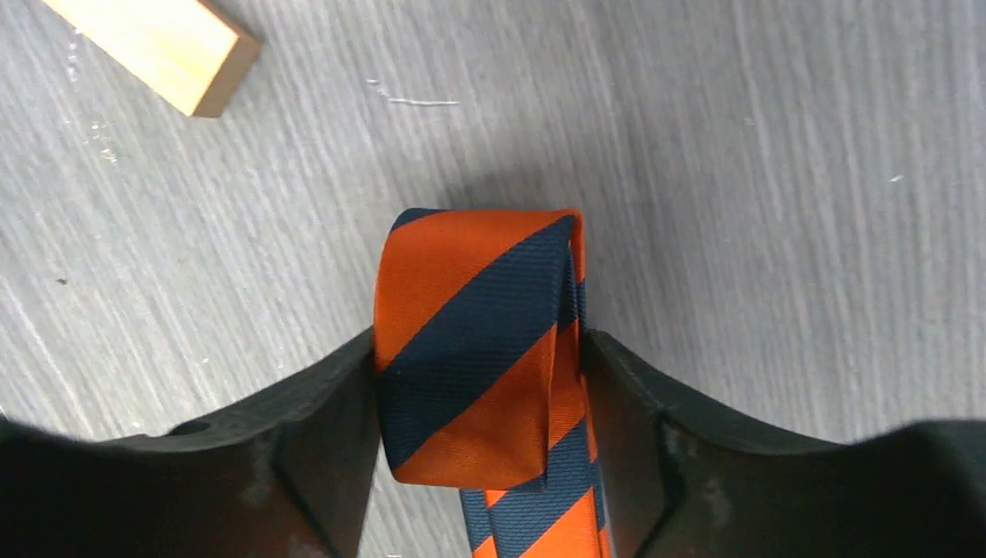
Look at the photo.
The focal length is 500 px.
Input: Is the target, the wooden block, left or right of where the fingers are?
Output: Going by the photo, left.
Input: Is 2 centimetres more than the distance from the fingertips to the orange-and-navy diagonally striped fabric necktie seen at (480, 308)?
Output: No.
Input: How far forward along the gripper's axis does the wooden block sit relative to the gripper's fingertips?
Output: Something like 4.2 centimetres.
